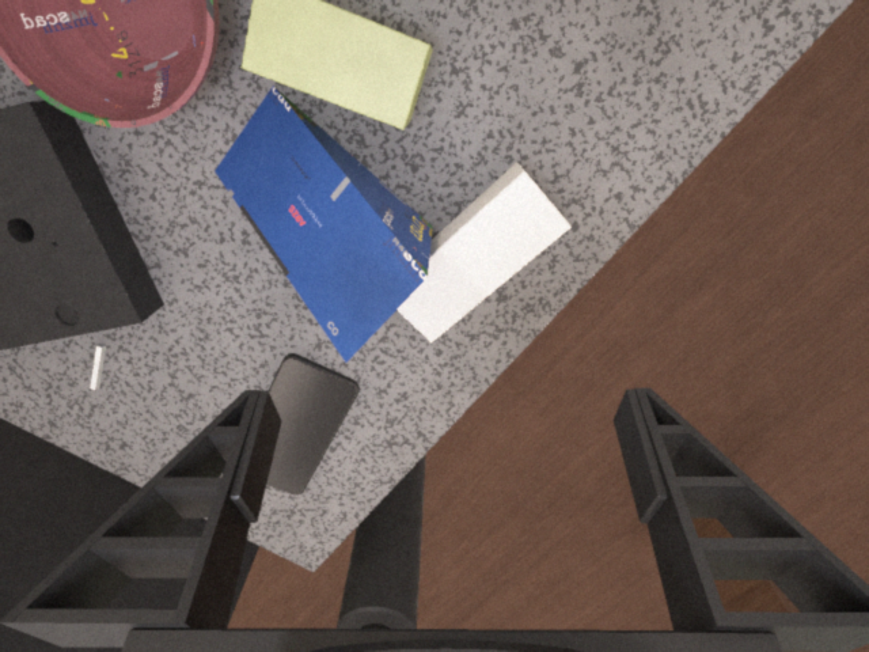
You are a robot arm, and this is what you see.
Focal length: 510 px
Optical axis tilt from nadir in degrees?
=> 26
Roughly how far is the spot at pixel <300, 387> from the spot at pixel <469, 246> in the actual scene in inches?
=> 8
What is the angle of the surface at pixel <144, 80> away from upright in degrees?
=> 39
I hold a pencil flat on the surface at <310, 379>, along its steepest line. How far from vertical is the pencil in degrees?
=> 90
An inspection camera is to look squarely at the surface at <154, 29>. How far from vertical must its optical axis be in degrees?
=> 0
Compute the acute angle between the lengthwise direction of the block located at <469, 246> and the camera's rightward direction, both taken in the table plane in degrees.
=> 43
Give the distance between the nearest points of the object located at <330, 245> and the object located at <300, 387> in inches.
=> 3
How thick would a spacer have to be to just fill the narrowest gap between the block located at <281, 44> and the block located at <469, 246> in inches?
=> 3
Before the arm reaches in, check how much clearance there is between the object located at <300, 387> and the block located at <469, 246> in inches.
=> 4
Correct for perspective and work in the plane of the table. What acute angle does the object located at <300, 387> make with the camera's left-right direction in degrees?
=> 62
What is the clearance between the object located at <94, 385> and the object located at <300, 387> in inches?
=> 5
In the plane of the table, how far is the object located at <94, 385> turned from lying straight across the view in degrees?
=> 67
